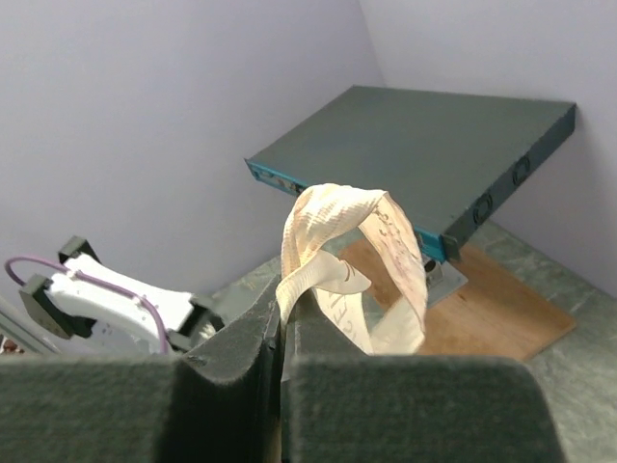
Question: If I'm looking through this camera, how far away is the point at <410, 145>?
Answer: about 617 mm

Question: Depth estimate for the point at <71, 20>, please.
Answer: about 732 mm

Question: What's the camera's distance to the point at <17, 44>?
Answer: about 721 mm

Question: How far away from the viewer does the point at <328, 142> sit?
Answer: about 726 mm

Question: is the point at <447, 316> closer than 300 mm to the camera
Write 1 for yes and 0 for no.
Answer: 0

